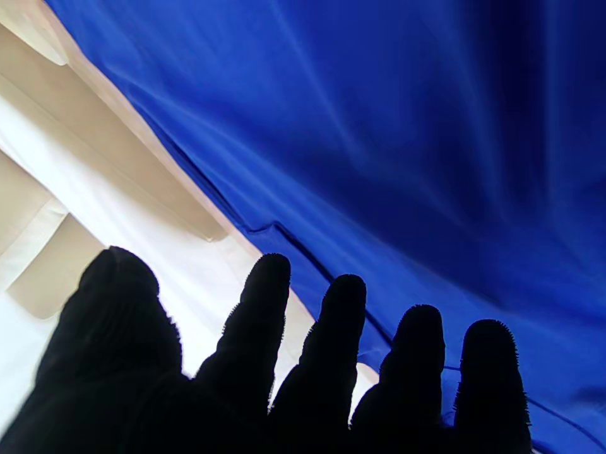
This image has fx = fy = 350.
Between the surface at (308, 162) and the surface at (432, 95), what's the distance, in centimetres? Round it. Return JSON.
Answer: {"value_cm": 9}
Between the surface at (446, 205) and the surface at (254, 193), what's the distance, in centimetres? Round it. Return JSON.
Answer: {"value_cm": 17}
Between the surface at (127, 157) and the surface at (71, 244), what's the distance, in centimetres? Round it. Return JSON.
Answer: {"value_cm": 15}
